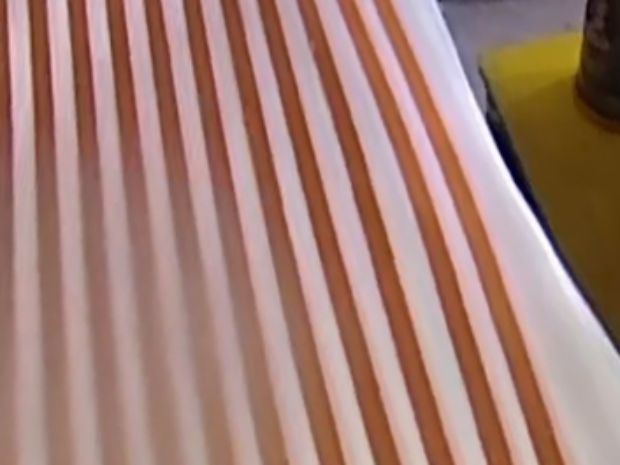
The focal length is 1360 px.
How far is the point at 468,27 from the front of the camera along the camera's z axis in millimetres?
1617

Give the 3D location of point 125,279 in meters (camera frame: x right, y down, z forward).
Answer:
(-0.051, 0.013, 0.381)

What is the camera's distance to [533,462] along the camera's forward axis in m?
0.32

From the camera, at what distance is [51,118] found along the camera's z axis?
42.4cm

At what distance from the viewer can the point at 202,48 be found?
1.431 ft

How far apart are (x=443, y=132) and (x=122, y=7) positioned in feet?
0.40

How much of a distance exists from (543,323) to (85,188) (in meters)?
0.14

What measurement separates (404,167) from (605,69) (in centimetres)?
51.9

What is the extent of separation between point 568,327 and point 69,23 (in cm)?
20.0

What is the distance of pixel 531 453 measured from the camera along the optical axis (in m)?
0.33

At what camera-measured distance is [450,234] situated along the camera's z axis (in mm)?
377

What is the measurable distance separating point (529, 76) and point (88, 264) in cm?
60.8

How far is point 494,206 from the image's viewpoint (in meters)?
0.38

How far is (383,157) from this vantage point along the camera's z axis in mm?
400

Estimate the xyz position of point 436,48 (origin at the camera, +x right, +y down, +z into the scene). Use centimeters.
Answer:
(4.1, -6.0, 44.1)

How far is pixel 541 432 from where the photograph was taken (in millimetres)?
331

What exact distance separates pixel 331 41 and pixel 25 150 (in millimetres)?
102

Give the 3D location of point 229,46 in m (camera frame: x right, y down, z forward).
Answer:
(-0.026, -0.060, 0.433)
